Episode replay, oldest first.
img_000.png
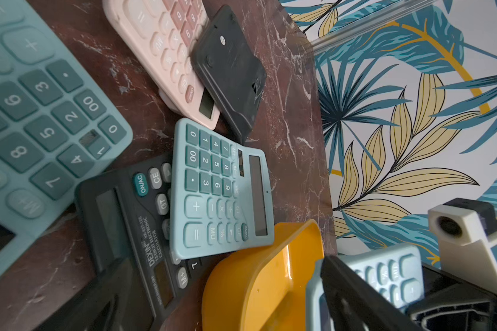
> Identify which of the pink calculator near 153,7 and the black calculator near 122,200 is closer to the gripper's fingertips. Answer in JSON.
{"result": "black calculator"}
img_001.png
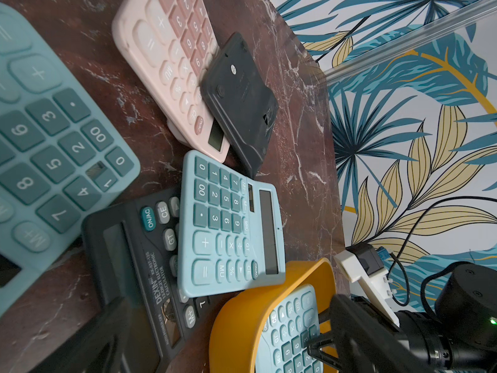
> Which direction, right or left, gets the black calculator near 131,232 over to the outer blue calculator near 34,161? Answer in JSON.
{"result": "left"}
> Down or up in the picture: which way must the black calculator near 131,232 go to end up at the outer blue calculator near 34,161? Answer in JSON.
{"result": "up"}
